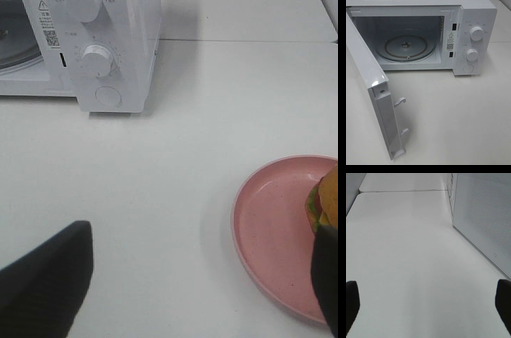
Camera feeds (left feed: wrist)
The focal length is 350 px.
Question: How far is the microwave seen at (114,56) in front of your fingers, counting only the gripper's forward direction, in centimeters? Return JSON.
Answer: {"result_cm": 36.5}

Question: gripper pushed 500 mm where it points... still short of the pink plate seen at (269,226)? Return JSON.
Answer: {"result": false}

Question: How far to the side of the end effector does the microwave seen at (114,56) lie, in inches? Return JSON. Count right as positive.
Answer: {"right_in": -4.3}

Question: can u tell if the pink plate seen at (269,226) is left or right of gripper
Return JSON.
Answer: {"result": "right"}

